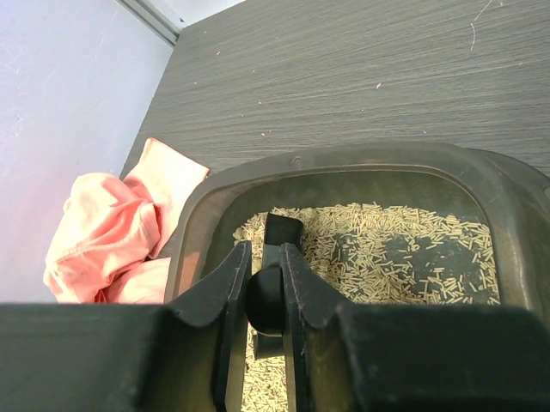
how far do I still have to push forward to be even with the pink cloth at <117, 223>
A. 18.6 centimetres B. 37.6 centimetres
A
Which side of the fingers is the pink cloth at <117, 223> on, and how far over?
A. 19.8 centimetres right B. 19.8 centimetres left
B
